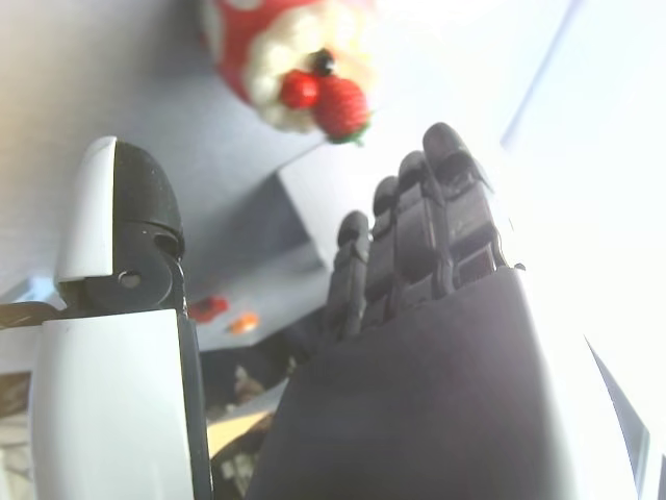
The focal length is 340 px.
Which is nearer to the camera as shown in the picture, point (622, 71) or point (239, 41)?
point (239, 41)

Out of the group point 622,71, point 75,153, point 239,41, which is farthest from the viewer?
point 622,71

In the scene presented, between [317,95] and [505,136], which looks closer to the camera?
[317,95]

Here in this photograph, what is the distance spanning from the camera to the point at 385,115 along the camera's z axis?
0.812 ft

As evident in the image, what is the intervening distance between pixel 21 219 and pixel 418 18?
0.25 meters

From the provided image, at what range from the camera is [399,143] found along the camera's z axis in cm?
24.2

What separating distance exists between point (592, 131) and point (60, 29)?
0.40 meters

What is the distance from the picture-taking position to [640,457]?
47.2 cm

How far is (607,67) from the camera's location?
28.1 centimetres

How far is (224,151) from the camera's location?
8.31 inches

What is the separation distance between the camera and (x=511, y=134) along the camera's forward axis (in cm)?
41.5

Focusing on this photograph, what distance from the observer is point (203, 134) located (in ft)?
0.63

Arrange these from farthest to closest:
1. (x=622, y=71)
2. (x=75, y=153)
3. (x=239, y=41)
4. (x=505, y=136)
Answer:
(x=505, y=136)
(x=622, y=71)
(x=75, y=153)
(x=239, y=41)

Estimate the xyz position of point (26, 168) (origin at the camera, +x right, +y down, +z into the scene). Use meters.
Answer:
(-0.154, -0.045, 0.156)

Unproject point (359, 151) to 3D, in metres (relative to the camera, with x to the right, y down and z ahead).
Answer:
(0.002, -0.082, 0.245)

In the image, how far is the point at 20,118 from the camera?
5.31 inches

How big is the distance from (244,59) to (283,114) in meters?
0.02

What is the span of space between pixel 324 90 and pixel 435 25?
0.13m

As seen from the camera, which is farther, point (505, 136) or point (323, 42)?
point (505, 136)

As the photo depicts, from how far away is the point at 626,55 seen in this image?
263mm

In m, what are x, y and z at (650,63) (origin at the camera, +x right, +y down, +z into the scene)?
(0.224, -0.154, 0.253)

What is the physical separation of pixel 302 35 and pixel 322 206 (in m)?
0.13

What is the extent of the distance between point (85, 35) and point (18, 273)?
176 mm
